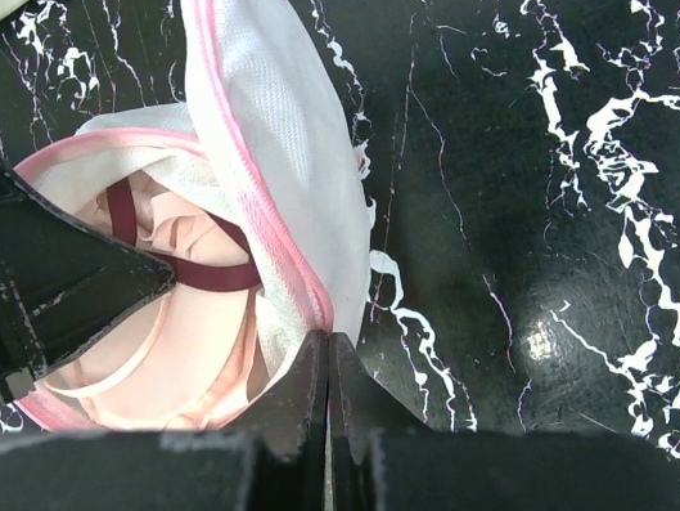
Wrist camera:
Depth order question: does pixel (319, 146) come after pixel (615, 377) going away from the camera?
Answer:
No
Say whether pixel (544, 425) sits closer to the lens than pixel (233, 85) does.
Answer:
No
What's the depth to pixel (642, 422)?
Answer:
Approximately 9.9 inches
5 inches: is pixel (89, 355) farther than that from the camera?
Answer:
Yes
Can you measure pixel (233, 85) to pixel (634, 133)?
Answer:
Approximately 8.2 inches
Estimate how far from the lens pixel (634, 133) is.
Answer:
Approximately 10.1 inches
